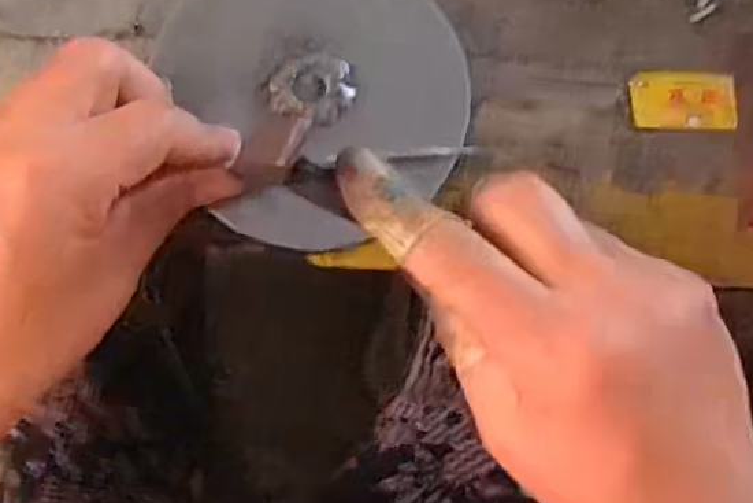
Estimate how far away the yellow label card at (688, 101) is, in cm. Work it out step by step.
Opposite edges: (627, 102), (737, 103)
True size ≈ 4.7 cm
Size in pixels = sqrt((737 - 627)^2 + (103 - 102)^2) = 110 px
Focal length ≈ 780 px
Distance from the camera = focal length * true size / size in pixels = 780 * 4.7 / 110 = 33.3 cm
